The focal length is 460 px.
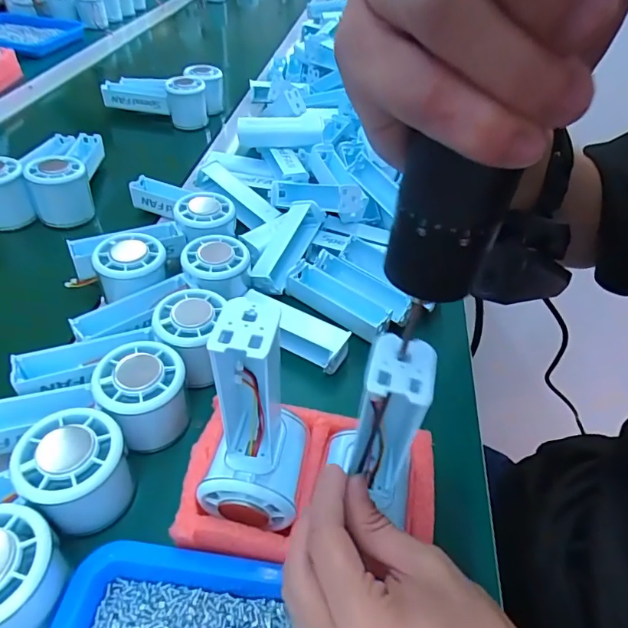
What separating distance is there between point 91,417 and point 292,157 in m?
0.38

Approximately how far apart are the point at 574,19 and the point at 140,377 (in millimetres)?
279

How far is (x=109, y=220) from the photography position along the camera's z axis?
647 mm

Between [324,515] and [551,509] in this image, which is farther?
[551,509]

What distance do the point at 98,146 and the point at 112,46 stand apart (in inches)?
24.74

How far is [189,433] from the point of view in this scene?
0.34m

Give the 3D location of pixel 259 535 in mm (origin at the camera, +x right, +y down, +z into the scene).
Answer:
(-30, 121, 253)

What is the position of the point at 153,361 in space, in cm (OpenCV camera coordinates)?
(-10.7, 3.1, 30.9)

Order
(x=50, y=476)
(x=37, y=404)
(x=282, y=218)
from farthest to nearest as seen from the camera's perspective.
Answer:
(x=282, y=218)
(x=37, y=404)
(x=50, y=476)

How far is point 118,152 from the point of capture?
2.673 feet

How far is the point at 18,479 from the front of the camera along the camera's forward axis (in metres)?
0.25

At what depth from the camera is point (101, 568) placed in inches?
9.87

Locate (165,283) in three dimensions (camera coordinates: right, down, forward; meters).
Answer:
(-0.125, -0.025, 0.391)

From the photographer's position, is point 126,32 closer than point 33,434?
No

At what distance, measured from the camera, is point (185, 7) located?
5.166 ft

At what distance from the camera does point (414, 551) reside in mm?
200

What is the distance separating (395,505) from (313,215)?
0.30 metres

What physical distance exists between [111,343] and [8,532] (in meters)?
0.14

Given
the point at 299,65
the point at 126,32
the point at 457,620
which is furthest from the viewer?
the point at 126,32

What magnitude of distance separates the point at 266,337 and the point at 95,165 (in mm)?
532

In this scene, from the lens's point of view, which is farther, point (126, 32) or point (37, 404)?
point (126, 32)

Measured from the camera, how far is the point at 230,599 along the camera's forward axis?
258mm

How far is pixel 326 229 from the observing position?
491mm
